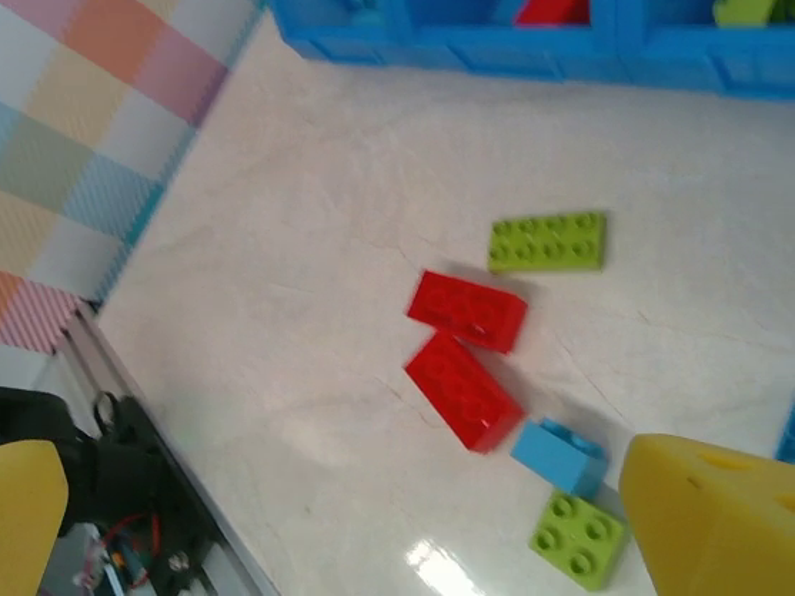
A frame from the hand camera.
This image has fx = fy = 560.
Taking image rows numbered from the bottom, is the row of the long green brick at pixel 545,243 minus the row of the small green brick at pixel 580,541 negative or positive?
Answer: positive
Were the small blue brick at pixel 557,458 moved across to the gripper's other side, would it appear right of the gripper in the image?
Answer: no
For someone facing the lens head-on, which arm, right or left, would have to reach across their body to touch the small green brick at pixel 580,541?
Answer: right
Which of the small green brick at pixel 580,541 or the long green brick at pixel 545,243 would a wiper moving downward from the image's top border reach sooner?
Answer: the long green brick
